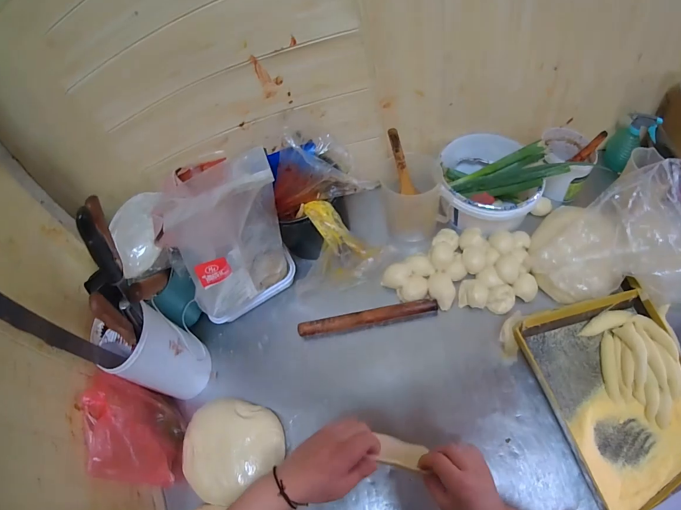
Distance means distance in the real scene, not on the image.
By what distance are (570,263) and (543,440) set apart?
0.298 metres

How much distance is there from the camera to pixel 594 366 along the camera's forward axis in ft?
1.598

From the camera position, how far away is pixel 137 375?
1.494 ft

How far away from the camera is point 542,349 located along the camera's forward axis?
52.9 centimetres

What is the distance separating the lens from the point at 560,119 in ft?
2.163

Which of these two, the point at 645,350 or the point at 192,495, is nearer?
the point at 645,350

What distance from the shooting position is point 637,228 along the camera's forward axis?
45.7 centimetres

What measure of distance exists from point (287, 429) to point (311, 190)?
398 millimetres

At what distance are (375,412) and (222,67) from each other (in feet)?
1.962

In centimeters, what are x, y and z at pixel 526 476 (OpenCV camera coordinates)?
(28.2, 34.8, 43.4)

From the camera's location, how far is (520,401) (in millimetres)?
492

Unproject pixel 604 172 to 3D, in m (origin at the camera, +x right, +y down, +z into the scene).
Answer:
(0.660, -0.235, 0.731)

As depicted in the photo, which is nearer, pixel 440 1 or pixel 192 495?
pixel 440 1

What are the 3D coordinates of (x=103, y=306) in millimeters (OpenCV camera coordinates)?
(-273, 49, 346)

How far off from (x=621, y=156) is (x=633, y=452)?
27.55 inches

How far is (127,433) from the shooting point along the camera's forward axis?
43.5 cm

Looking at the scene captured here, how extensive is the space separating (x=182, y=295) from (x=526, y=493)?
2.241ft

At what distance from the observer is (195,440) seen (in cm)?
50.9

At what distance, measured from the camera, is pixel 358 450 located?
0.346 m

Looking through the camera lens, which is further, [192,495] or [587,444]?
[192,495]

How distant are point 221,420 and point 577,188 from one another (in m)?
0.819
